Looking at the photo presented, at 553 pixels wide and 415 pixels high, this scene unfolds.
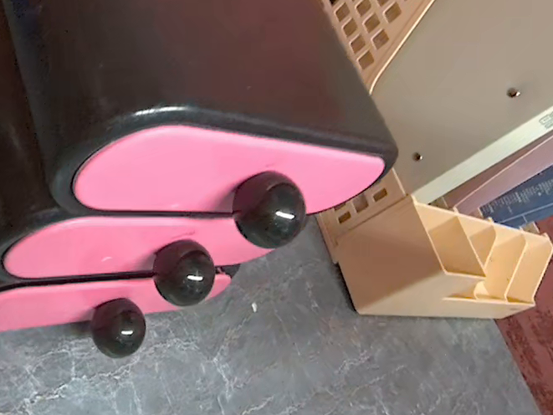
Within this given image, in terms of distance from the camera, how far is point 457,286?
0.561 metres

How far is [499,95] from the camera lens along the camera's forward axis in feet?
1.663

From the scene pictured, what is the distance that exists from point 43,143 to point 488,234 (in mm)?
558

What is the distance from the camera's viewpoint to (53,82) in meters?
0.180

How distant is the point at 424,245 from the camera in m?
0.521

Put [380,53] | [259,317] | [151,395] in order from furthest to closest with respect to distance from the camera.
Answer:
[380,53] → [259,317] → [151,395]

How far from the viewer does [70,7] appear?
184 millimetres

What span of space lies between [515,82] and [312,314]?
0.782ft

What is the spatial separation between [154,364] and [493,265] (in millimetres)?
491

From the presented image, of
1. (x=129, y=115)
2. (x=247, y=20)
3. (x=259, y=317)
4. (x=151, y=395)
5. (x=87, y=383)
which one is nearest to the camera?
(x=129, y=115)

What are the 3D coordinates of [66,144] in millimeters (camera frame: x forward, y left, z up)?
(174, 69, 19)

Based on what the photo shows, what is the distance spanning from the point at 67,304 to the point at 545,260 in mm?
653

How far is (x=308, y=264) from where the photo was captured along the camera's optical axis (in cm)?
54.2

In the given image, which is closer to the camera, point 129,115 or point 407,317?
point 129,115

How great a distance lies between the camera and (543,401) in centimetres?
82.1

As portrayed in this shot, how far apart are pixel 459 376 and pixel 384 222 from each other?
0.679 ft

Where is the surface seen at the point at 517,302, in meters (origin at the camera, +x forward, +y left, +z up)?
(0.749, -0.269, -0.104)

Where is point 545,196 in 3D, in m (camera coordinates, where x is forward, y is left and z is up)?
(0.704, -0.282, 0.013)

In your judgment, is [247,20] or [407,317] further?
[407,317]

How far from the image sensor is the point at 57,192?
0.614 feet

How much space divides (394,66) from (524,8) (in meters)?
0.111

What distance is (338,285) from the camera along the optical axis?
22.20 inches
